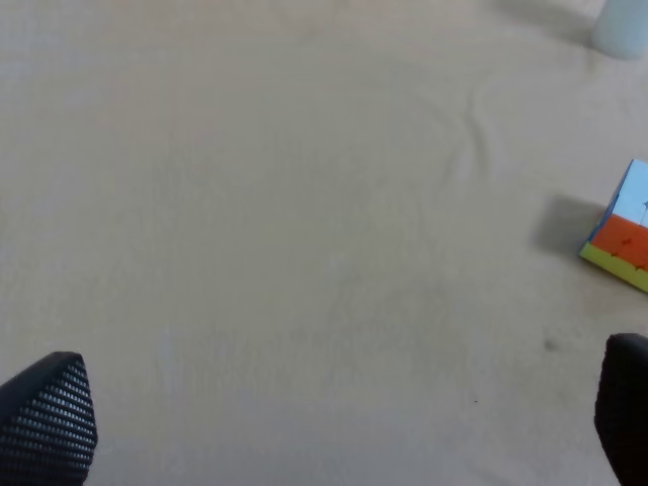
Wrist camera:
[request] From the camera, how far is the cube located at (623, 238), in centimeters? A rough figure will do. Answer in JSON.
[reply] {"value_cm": 40}
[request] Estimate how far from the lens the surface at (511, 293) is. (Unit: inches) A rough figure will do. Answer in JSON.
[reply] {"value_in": 16}
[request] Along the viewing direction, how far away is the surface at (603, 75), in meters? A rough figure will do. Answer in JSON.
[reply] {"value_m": 0.55}
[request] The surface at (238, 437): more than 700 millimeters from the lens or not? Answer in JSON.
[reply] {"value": false}
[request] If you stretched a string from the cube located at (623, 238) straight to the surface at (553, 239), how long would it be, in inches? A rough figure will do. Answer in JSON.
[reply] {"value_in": 2}
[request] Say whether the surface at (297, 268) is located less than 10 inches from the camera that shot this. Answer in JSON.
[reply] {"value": false}
